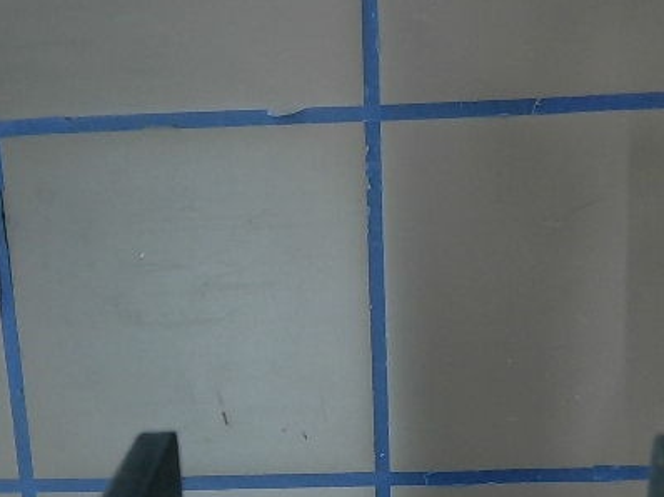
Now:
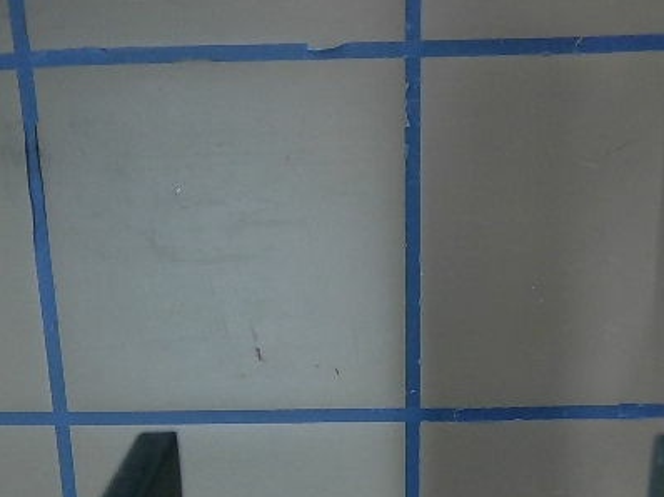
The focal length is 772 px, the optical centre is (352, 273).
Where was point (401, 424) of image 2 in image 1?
[371, 489]
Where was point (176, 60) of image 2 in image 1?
[139, 128]
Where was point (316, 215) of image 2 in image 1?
[280, 278]
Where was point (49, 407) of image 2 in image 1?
[15, 474]
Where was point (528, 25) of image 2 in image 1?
[486, 88]
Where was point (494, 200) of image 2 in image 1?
[459, 261]
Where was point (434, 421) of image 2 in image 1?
[404, 485]
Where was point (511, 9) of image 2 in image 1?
[469, 72]
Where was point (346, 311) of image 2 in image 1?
[312, 374]
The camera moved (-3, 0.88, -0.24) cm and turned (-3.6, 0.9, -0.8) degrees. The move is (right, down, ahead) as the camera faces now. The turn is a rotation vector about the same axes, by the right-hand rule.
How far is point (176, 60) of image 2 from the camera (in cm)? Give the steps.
Match in image 1: (139, 128)
Lens distortion: small
Corrected for the turn = (139, 128) rotated by (3.6, -0.9, 0.8) degrees = (125, 73)
Parallax in x = 125 - 176 = -51 px
Pixels from centre = 125 - 352 = -227 px
Depth = (focal length * move right - pixels from centre * move ahead) / parallax = (772 * (-3) - (-227) * (-0.24)) / (-51) = (-2316 - 54.48) / (-51) = -2370.48 / (-51) = 46.5 cm
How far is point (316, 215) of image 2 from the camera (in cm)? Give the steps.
Match in image 1: (280, 278)
Lens distortion: small
Corrected for the turn = (280, 278) rotated by (3.6, -0.9, 0.8) degrees = (268, 228)
Parallax in x = 268 - 316 = -48 px
Pixels from centre = 268 - 352 = -84 px
Depth = (focal length * move right - pixels from centre * move ahead) / parallax = (772 * (-3) - (-84) * (-0.24)) / (-48) = (-2316 - 20.16) / (-48) = -2336.16 / (-48) = 48.7 cm
